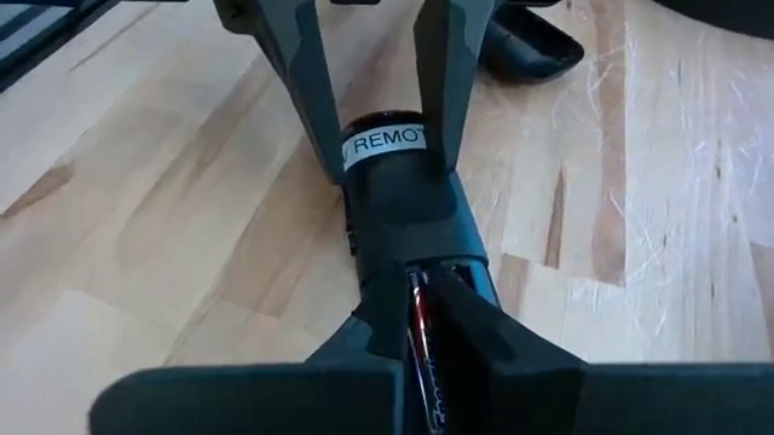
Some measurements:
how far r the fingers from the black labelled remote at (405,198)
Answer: ~1.0 inches
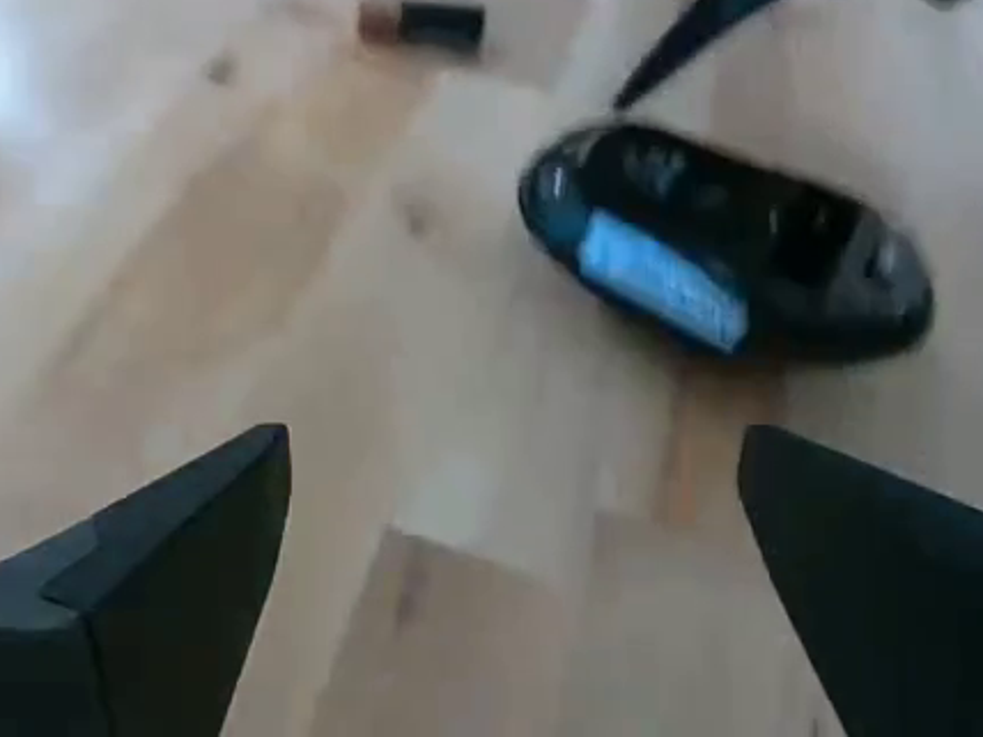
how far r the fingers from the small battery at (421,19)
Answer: ~8.7 inches
